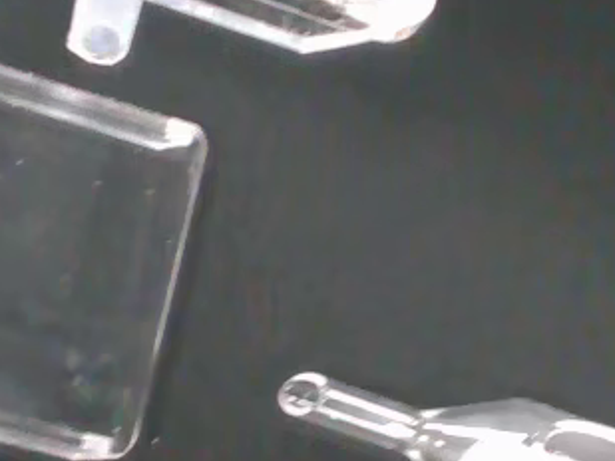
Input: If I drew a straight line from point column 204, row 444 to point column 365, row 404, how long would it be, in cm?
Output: 4.6
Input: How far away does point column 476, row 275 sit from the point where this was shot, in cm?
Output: 35.7
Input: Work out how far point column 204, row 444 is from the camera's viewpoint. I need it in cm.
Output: 31.2
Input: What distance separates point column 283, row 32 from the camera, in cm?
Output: 14.9
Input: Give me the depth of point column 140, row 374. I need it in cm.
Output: 31.3
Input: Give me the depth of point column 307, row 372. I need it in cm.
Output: 32.8
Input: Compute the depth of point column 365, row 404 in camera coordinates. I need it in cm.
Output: 32.9
